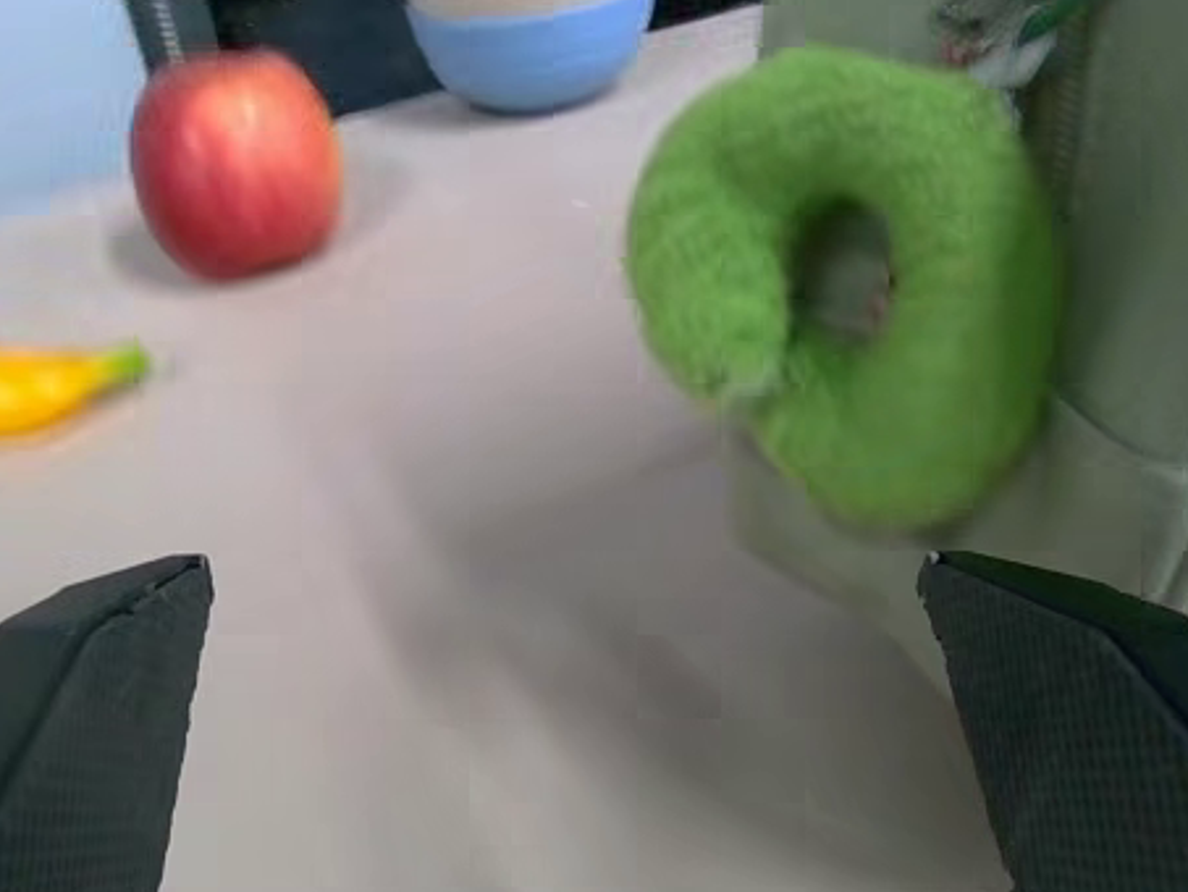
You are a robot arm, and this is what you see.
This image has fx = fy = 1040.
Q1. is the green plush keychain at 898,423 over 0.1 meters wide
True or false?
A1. False

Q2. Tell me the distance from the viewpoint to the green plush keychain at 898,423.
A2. 13.2 centimeters

